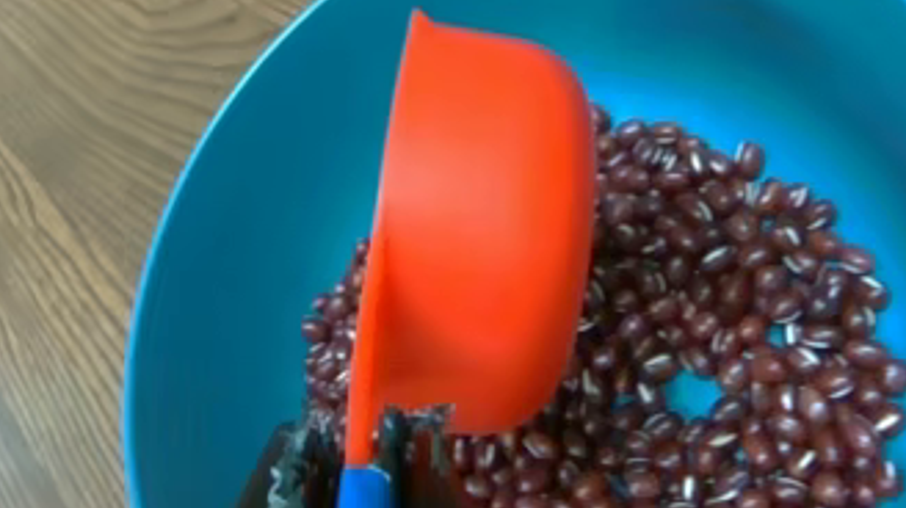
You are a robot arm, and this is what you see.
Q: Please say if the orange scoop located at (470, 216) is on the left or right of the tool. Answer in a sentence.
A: To line up with the orange scoop located at (470, 216), the gripper must shift right.
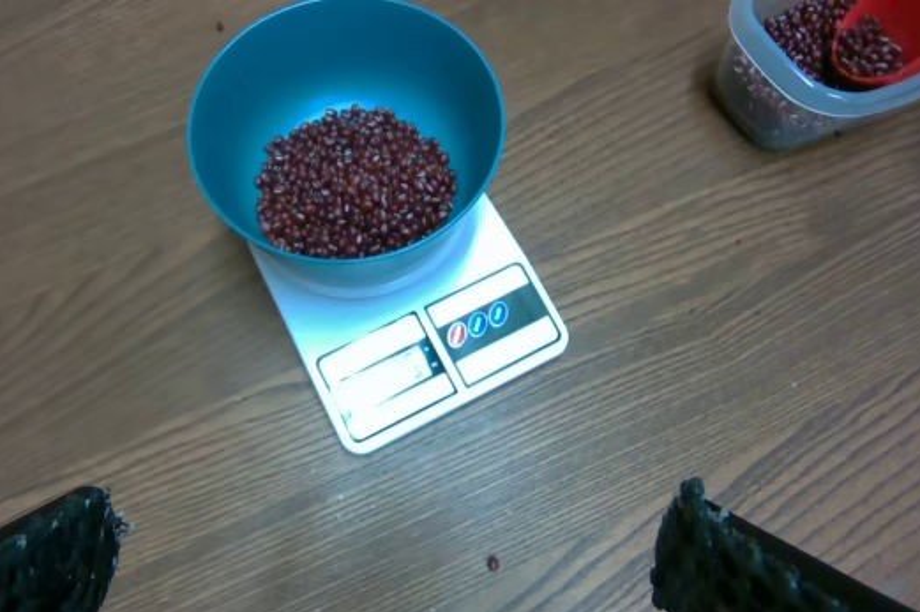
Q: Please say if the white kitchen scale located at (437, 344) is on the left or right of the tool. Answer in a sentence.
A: To line up with the white kitchen scale located at (437, 344), the gripper must shift right.
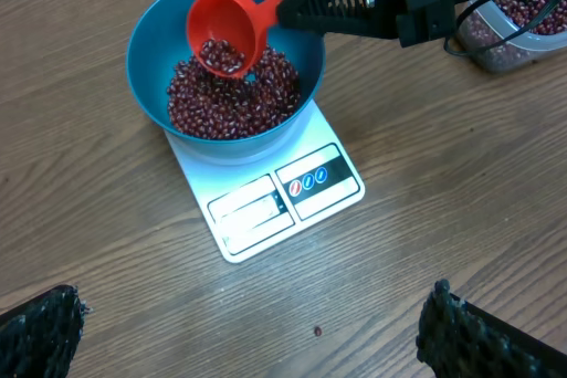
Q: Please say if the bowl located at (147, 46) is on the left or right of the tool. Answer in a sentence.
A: To line up with the bowl located at (147, 46), the gripper must shift left.
